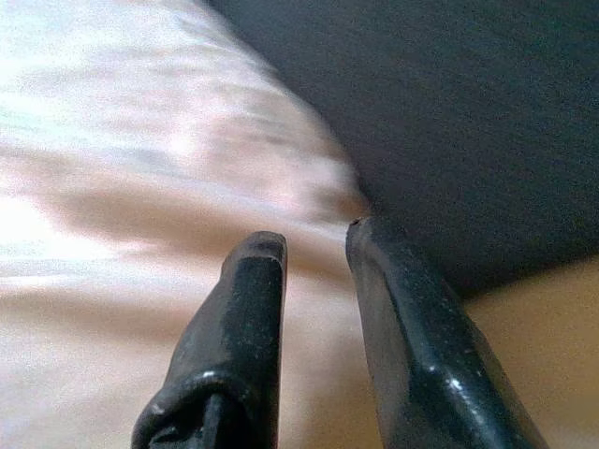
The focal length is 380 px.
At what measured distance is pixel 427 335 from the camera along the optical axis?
57 millimetres

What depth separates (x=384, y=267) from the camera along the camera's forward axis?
7.1cm

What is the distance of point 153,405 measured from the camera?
6.0cm

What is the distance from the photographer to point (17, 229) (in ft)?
0.417

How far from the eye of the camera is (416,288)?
6.4cm

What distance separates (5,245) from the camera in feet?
0.405
